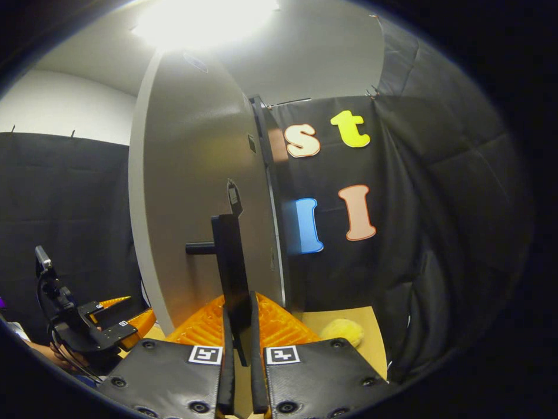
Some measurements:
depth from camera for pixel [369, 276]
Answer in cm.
81.9 centimetres
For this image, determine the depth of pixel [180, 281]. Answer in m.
0.100 metres
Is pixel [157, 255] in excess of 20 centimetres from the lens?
No
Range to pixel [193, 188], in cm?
13.9 centimetres
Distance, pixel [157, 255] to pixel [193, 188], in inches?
2.9 inches
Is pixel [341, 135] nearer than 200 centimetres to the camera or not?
Yes
